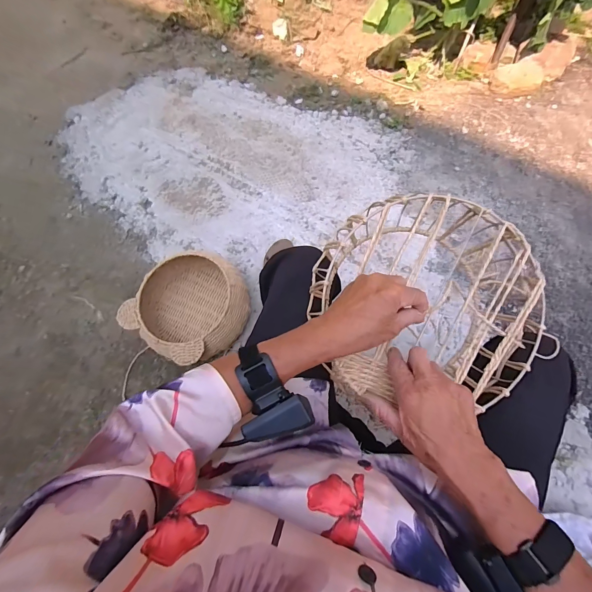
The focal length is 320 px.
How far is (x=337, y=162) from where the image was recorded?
1.197 metres

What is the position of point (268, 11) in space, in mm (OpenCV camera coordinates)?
(-136, -1425, 1597)

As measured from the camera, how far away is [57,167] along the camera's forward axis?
1168 millimetres

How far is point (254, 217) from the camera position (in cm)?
109.3

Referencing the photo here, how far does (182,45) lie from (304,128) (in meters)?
0.792

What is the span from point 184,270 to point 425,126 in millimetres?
1089

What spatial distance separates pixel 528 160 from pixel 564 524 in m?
1.194

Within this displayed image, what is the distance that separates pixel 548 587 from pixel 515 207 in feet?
3.858

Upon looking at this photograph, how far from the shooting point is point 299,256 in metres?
0.499

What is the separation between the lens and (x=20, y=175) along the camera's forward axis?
117.0 cm

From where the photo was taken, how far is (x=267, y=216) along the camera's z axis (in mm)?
1095

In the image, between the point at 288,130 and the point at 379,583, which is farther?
the point at 288,130

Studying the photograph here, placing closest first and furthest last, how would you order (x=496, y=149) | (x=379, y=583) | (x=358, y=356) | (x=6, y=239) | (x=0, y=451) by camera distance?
(x=379, y=583), (x=358, y=356), (x=0, y=451), (x=6, y=239), (x=496, y=149)

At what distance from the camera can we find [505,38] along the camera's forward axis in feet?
4.479

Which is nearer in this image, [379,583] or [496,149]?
[379,583]

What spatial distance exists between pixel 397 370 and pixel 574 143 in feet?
4.885

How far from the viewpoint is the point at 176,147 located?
121.0cm

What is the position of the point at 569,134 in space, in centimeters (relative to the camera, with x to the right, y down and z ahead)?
(109.3, -64.7, 127.3)

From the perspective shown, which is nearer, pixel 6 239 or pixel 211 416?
pixel 211 416

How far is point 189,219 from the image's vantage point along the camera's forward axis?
1.089 metres

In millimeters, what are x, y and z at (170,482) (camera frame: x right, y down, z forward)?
(-104, 154, 264)

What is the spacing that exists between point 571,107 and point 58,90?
2150mm

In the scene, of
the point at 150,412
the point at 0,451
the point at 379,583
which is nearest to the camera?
the point at 379,583
